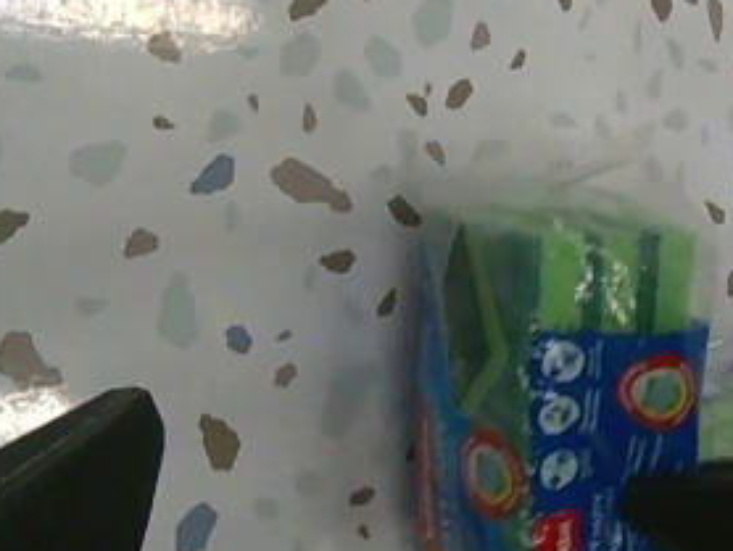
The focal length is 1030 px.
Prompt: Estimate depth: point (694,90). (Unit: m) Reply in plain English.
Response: The distance between the lens and point (694,90) is 0.440m.

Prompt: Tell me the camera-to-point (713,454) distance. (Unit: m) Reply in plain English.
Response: Measured from the camera, point (713,454) is 0.359m away.

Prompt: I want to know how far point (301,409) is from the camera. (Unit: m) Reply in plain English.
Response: Point (301,409) is at a depth of 0.331m.

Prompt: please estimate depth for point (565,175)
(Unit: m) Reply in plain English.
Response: Point (565,175) lies at roughly 0.394m from the camera.

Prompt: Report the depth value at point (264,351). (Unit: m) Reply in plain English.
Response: Point (264,351) lies at roughly 0.322m from the camera.

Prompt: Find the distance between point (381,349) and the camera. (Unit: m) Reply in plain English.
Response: The estimated depth of point (381,349) from the camera is 0.348m.

